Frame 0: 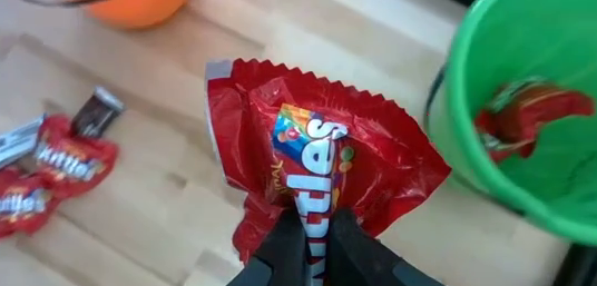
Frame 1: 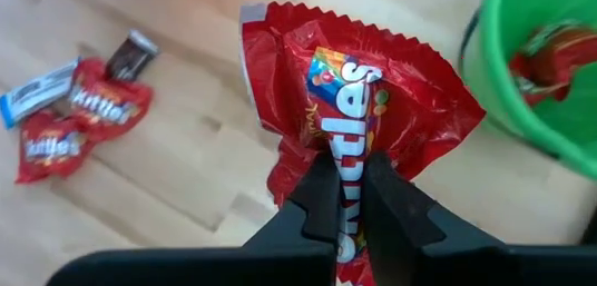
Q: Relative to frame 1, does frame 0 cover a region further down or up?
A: up
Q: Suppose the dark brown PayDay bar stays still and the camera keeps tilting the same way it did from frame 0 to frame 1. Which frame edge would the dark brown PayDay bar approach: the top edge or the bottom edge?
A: the top edge
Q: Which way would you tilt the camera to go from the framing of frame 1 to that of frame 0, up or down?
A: up
